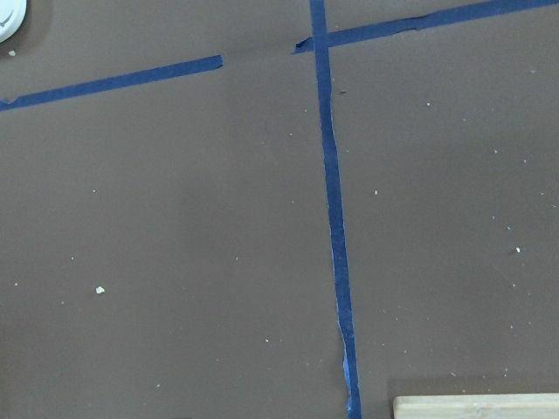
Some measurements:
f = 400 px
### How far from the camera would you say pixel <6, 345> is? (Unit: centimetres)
34 centimeters

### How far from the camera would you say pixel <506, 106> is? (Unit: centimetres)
25 centimeters

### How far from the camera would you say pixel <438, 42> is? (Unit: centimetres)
26 centimeters

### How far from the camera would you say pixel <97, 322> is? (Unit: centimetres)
32 centimeters

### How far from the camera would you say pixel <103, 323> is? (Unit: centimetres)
32 centimeters

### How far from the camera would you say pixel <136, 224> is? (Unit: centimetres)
31 centimeters

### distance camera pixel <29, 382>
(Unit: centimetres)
33 centimeters

